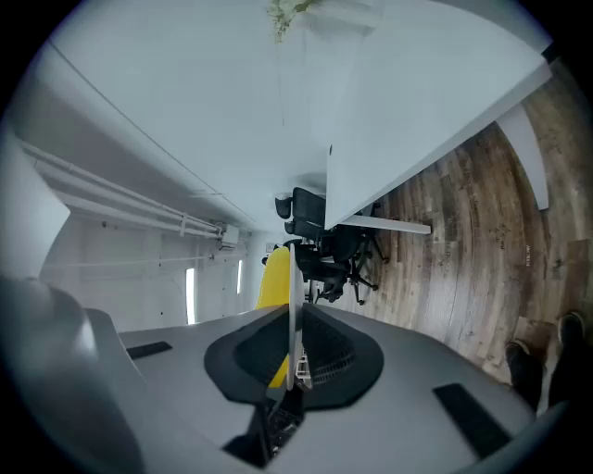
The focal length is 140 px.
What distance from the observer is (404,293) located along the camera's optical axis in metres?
1.048

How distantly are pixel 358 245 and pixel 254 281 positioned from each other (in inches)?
198.54

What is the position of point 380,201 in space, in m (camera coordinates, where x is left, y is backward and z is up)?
(-0.987, -1.541, 0.419)

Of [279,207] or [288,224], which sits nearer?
[279,207]

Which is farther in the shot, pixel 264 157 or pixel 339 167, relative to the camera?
pixel 264 157

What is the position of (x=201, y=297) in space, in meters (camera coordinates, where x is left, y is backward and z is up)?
(2.967, -3.573, -1.889)

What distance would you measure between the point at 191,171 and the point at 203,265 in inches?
131.25

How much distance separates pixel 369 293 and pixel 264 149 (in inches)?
78.20

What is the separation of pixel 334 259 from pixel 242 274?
4.787 meters

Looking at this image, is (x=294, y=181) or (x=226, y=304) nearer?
(x=294, y=181)

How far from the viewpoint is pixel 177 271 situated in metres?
2.563

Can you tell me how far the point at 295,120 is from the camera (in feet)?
2.362

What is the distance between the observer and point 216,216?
3626 millimetres

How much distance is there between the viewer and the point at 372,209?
1.550m

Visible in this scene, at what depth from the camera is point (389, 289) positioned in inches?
49.81

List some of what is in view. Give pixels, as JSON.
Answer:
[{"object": "corn", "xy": [272, 279]}, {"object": "plate", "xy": [292, 279]}]

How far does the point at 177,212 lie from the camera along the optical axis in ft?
5.993

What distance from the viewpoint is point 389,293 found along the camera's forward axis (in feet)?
4.120
